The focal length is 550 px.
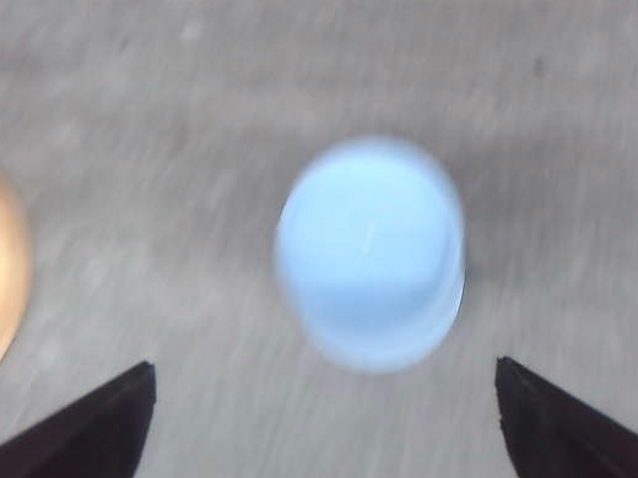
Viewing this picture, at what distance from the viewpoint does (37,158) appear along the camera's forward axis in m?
0.307

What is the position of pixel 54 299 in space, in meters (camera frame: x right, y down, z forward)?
(-0.137, 0.032, 0.290)

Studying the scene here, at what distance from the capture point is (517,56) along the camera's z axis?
28.5cm

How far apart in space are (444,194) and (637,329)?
0.146 metres

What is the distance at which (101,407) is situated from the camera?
101mm

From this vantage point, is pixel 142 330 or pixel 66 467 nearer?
pixel 66 467

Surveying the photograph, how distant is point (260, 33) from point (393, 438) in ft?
0.723

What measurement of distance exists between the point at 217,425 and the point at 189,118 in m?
0.160

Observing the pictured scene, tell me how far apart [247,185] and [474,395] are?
0.152 metres

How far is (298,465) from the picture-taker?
0.261m

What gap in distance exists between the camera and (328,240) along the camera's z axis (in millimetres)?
166

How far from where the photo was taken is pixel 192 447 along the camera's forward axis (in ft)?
0.879

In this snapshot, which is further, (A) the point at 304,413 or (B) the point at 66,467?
(A) the point at 304,413

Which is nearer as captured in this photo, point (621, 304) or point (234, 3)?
point (621, 304)

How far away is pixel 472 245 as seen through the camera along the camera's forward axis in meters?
0.270

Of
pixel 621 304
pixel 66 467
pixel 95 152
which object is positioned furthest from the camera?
pixel 95 152

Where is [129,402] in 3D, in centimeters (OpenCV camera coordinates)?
(-3.7, 3.2, 10.8)

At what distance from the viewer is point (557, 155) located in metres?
0.273

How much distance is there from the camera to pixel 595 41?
28.1cm

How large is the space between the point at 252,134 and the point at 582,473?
238 mm

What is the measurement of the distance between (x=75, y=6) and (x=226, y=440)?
0.255 metres

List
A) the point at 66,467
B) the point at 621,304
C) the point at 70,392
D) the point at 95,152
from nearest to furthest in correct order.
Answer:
1. the point at 66,467
2. the point at 621,304
3. the point at 70,392
4. the point at 95,152

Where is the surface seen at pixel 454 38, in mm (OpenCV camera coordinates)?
(71, -104, 291)
